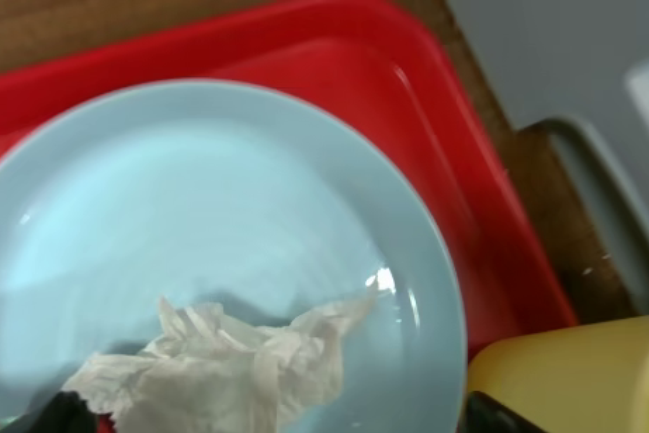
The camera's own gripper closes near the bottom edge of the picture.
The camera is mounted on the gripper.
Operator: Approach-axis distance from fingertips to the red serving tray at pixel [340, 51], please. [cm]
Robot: 15.5 cm
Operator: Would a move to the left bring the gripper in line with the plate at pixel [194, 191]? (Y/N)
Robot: Y
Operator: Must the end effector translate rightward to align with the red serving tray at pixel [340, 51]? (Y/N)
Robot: Y
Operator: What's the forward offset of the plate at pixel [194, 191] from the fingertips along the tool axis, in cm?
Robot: 9.8 cm
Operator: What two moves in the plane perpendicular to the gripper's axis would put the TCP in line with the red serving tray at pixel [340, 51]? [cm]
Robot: right: 2.9 cm and up: 6.4 cm
